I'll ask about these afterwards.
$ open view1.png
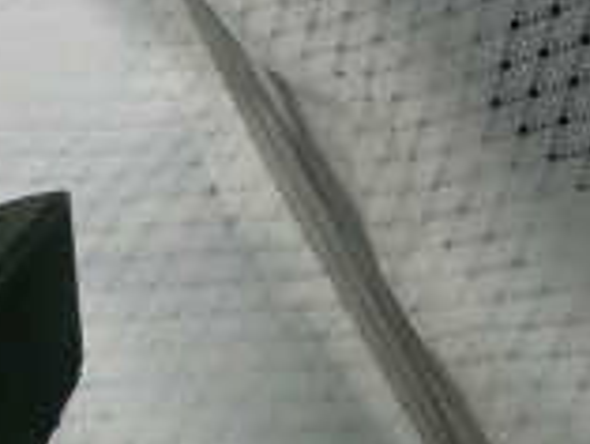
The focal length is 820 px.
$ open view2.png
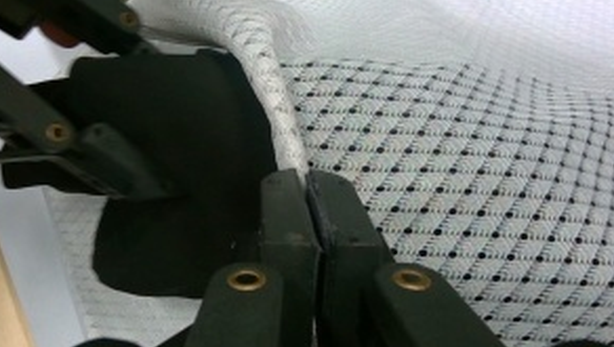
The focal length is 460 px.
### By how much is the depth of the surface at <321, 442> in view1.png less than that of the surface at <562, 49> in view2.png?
154 mm

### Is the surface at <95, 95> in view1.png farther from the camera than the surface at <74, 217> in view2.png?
no

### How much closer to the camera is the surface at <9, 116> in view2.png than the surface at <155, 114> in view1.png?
55 mm

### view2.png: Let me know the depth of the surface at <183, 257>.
155 mm

